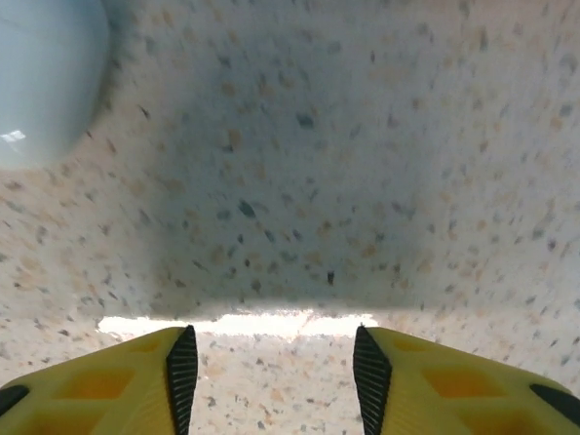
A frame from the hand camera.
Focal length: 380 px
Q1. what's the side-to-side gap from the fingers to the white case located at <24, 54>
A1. Estimate: 0.051m left.

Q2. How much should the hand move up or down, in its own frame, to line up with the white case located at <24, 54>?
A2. The white case located at <24, 54> is 0.066m up.

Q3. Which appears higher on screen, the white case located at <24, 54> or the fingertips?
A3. In the photo, the white case located at <24, 54> appears higher than the fingertips.

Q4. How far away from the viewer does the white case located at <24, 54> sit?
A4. Looks like 0.077m.

